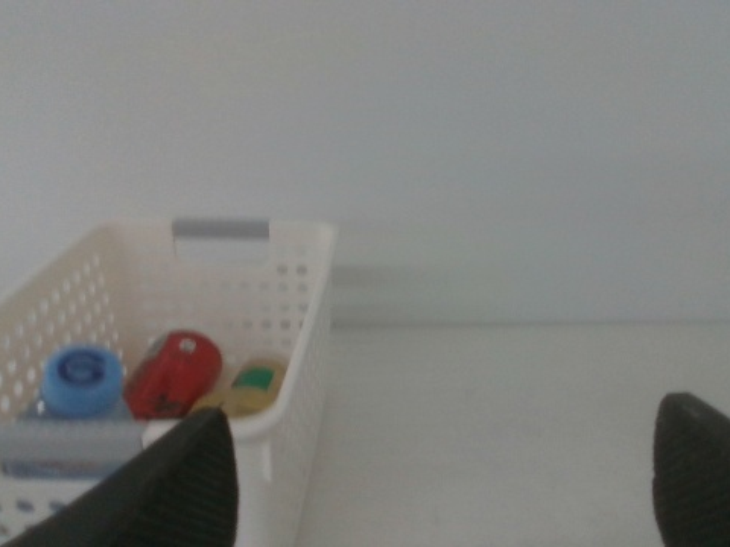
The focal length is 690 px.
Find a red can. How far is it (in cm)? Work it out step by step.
Position in the image: (174, 374)
Opposite edges: (145, 359), (200, 397)
Span in the image = √((200 − 145)² + (397 − 359)²) = 67 px
True span ≈ 4.9 cm
Depth = focal length × true span / span in the image = 690 × 4.9 / 67 = 50.5 cm
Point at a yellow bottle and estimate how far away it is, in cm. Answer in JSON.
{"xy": [248, 389], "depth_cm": 46.5}
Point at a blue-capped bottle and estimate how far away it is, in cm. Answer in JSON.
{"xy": [82, 379], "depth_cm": 30.0}
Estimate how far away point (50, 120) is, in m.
0.575
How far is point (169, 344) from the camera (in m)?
0.498
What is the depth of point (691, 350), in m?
0.641
